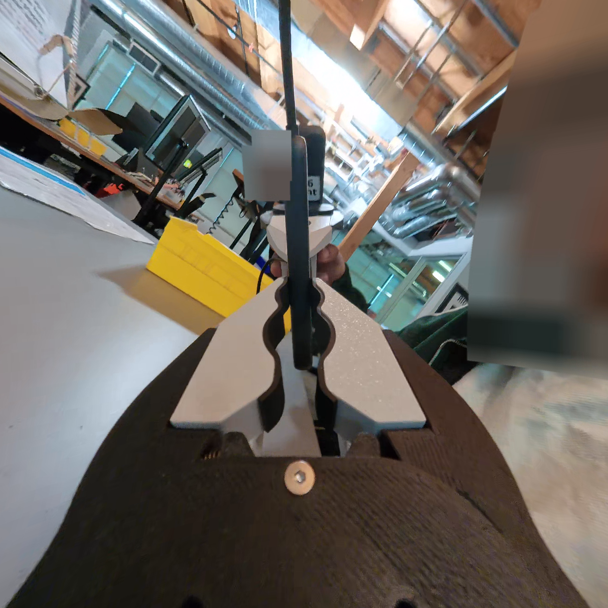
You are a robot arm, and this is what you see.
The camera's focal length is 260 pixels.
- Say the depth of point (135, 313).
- The camera is 29.6 cm from point (135, 313).
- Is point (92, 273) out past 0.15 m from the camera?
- Yes.
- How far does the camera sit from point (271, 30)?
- Approximately 237.6 cm.
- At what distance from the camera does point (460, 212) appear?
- 271.1 cm, roughly.
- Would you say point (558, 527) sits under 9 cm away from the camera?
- No.
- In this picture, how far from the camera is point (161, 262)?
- Maybe 44.9 cm.
